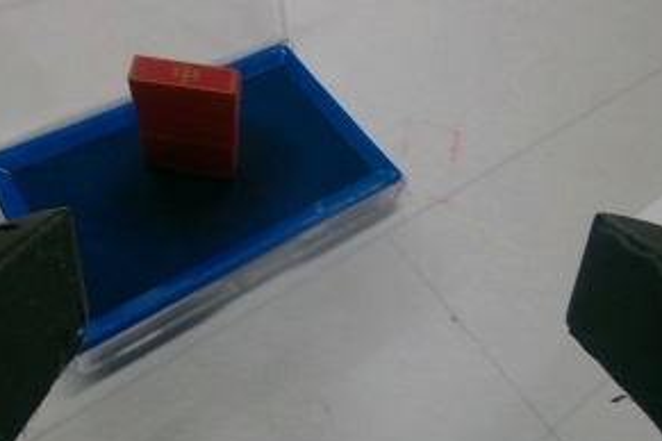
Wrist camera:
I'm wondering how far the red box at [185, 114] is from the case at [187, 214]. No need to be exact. 4 cm
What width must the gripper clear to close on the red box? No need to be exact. 3 cm
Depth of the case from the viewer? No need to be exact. 17 cm
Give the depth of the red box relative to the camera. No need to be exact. 16 cm
